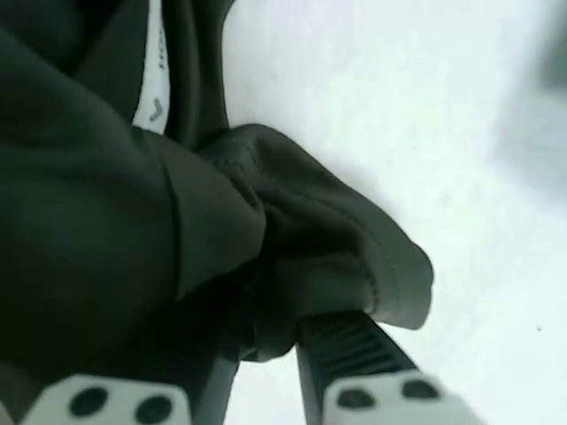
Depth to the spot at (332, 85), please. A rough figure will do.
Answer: 104 millimetres.
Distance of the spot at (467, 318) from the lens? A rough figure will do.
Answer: 128 millimetres.
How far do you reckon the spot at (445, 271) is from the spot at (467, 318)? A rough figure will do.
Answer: 19 millimetres.
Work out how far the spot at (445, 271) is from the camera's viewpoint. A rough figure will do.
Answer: 122 millimetres.
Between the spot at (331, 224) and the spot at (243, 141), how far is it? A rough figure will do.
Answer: 34 millimetres.
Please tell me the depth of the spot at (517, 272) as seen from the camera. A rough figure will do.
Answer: 124 millimetres.
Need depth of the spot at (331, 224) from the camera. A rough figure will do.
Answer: 112 millimetres.
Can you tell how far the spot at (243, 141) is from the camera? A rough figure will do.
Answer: 109 millimetres.
